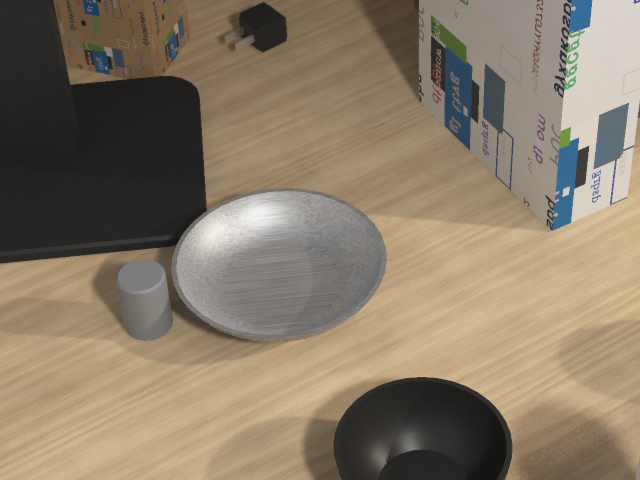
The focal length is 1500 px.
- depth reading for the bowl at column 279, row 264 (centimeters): 92.1
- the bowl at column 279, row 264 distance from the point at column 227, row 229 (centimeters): 4.0
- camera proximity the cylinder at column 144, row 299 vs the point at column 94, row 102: cylinder at column 144, row 299
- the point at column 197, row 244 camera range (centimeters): 91.5
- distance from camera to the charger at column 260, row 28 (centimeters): 107.2
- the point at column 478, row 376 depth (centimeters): 85.3
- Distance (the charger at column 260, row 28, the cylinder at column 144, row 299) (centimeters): 28.9
